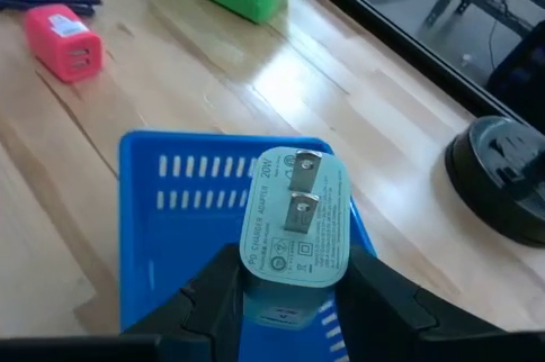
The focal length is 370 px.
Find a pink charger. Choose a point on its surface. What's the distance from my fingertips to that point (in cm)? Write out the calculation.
Where the fingertips would meet: pixel (295, 261), depth ≈ 10.9 cm
Pink charger: pixel (65, 45), depth ≈ 24.0 cm
Ahead = object depth − fingertip depth = 24.0 − 10.9 = 13.1 cm
Right of the fingertips ≈ -13.9 cm
Down from the fingertips ≈ -12.0 cm
Distance = √(ahead² + right² + down²) = √(13.1² + (-13.9)² + (-12.0)²) = 22.6 cm
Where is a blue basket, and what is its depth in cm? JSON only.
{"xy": [186, 170], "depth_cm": 20.0}
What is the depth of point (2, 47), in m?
0.26
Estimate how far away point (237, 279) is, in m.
0.08
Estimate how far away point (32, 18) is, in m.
0.24
